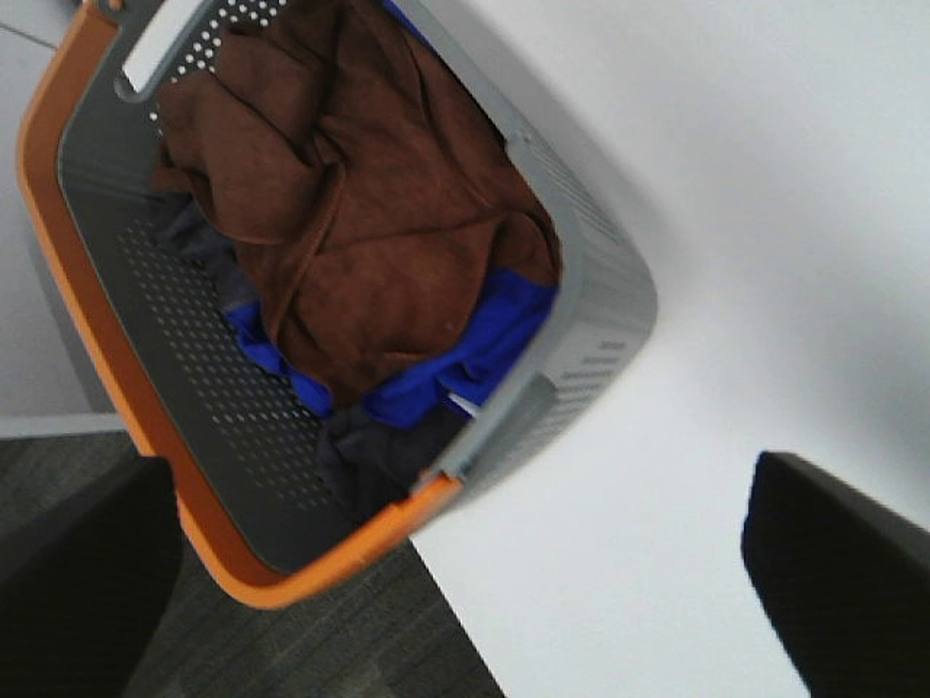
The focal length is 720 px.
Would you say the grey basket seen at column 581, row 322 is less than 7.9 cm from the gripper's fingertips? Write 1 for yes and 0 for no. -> 0
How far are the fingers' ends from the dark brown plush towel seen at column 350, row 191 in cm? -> Distance from the fingertips to the dark brown plush towel seen at column 350, row 191: 39.3 cm.
